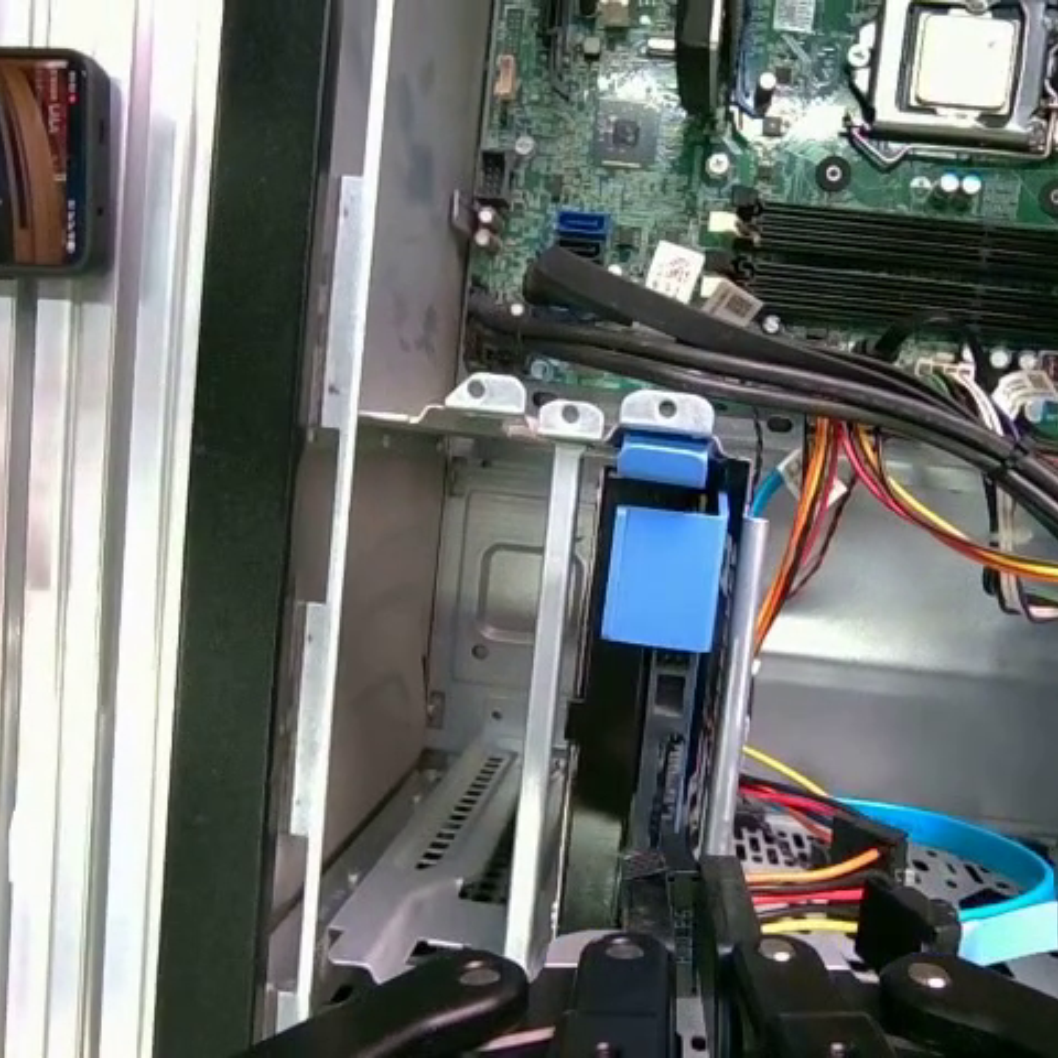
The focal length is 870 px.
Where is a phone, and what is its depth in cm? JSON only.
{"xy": [16, 115], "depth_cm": 30.9}
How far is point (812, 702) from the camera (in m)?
0.323
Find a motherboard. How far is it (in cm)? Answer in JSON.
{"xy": [862, 166], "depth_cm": 29.2}
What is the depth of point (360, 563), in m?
0.237
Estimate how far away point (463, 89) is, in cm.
27.8
